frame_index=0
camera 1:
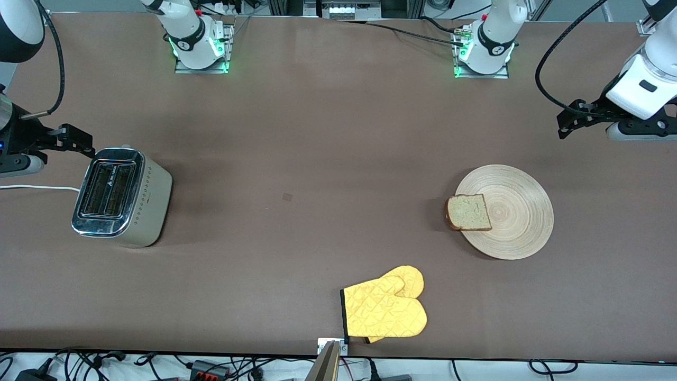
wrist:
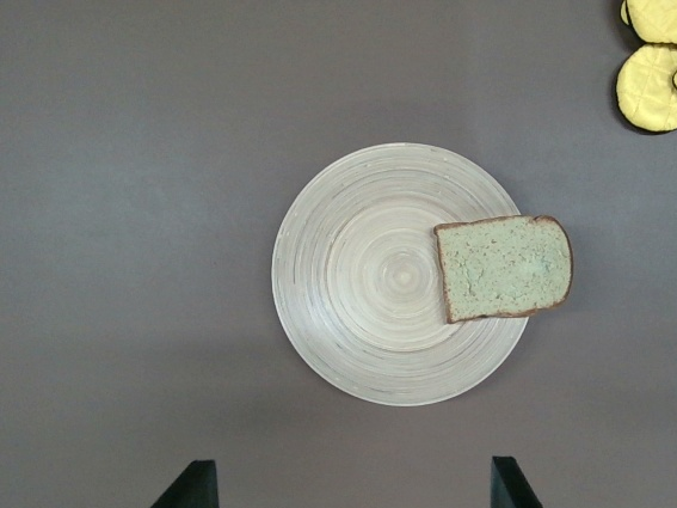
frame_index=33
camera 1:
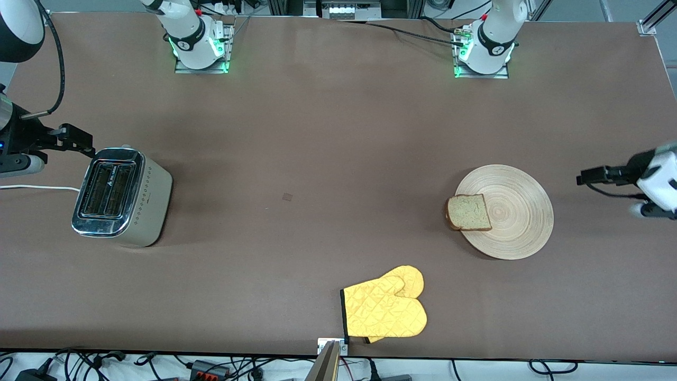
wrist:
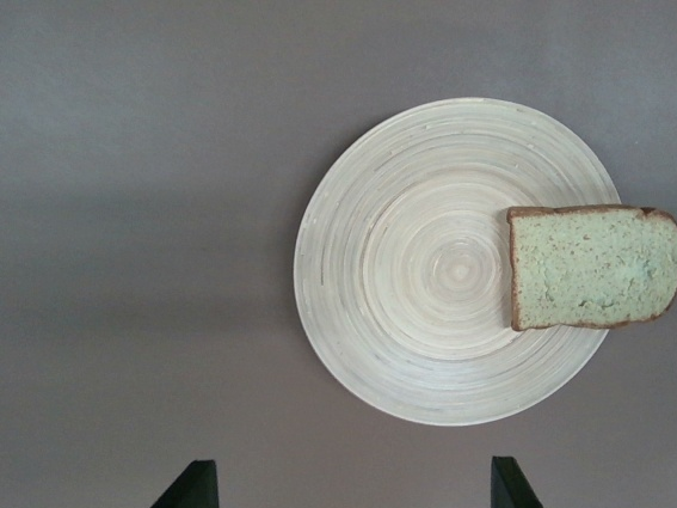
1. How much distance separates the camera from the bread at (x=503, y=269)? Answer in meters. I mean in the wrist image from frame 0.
0.51
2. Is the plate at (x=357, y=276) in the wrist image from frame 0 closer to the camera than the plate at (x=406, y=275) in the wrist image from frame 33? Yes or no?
No.
